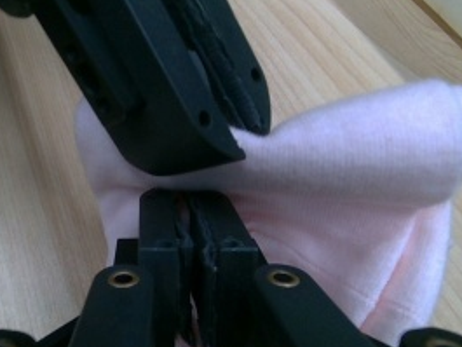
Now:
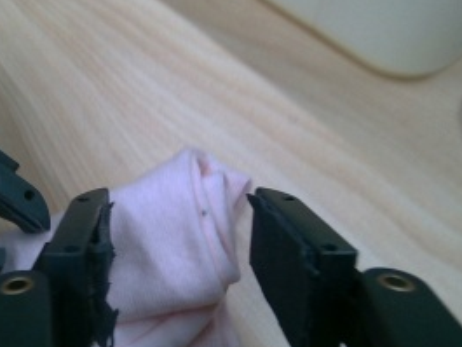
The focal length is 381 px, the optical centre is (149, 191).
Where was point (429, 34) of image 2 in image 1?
out of view
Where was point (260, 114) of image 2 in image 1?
[459, 190]
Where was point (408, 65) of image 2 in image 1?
out of view
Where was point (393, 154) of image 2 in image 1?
out of view
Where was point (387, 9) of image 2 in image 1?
out of view
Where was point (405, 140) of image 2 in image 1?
out of view
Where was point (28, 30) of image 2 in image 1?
hidden
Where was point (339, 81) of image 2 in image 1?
out of view
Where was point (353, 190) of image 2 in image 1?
out of view
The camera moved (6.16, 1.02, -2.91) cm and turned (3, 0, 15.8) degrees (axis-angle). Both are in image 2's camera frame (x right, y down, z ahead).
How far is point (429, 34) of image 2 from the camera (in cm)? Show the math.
Same point in image 1: out of view, so can't triangulate
Depth by eye ~ 15.0 cm
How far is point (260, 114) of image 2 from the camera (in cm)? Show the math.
Same point in image 1: (459, 190)
Lens distortion: small
Corrected for the turn = (459, 190) rotated by (-3, 0, -15.8) degrees = (448, 126)
Parallax in x = 448 - 260 = 188 px
Pixels from centre = 448 - 149 = 299 px
Depth = (focal length * move right - pixels from centre * move ahead) / parallax = (381 * 6.16 - 299 * (-2.91)) / 188 = (2346.96 - (-870.09)) / 188 = 3217.05 / 188 = 17.1 cm
